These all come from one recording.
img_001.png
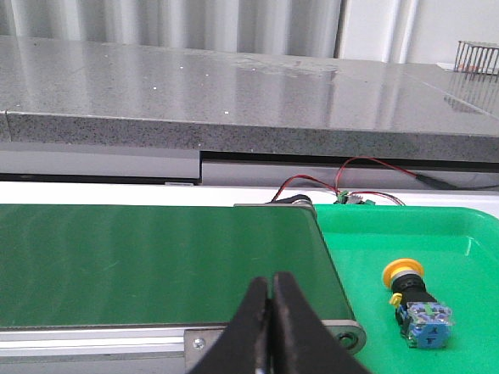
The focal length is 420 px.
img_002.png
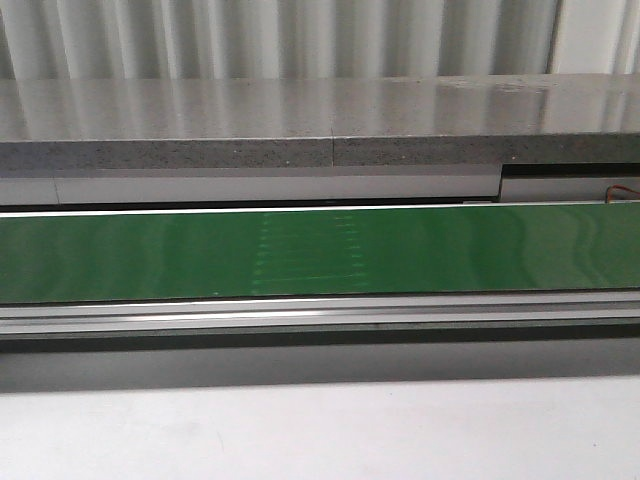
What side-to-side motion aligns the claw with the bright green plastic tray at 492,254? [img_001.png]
right 238 millimetres
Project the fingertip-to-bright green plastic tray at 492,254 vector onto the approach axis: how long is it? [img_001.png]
310 millimetres
